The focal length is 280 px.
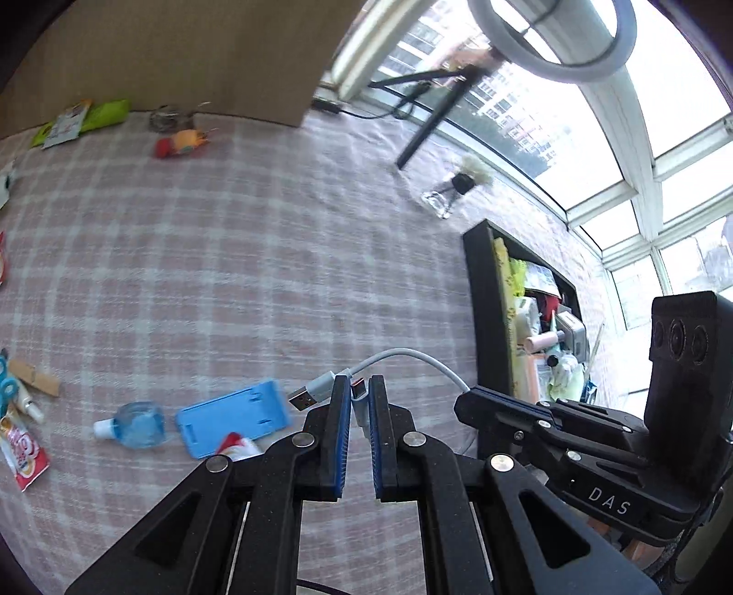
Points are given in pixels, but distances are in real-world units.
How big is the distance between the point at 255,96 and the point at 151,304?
0.799ft

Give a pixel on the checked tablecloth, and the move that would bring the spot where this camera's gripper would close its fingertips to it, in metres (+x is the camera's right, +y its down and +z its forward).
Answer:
(256, 256), offset (-0.086, -0.079, 0.085)

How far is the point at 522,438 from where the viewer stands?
10.1 cm

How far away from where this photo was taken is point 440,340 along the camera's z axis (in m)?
0.29

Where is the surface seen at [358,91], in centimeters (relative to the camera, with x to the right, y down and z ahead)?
(-0.5, -34.2, 34.2)

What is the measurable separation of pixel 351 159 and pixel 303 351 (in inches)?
9.27

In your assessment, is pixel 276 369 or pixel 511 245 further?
pixel 511 245

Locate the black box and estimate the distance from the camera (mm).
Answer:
(481, 311), 319 mm

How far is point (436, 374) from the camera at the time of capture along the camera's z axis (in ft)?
0.89

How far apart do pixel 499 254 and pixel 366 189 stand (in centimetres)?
18.3

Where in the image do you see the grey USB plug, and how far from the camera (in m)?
[307, 397], 0.126 m

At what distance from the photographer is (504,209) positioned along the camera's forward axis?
1.603 feet

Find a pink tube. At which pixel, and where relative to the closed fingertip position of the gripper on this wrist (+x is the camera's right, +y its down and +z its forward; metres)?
(543,340), offset (0.225, 0.002, 0.166)

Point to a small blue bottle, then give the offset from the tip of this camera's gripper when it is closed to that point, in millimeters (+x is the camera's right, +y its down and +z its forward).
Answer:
(135, 424), offset (-146, 38, -4)

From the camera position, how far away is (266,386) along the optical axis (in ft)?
0.61

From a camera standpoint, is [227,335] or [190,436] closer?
[190,436]

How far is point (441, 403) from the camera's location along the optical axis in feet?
0.87

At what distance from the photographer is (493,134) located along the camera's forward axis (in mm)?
486

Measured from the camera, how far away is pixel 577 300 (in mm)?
474

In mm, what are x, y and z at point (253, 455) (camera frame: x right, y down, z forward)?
(-73, 97, 161)

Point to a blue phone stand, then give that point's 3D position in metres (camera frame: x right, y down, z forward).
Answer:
(233,419), at (-0.088, 0.074, 0.168)

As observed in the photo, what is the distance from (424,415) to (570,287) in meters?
0.46

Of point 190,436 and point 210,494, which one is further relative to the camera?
point 190,436
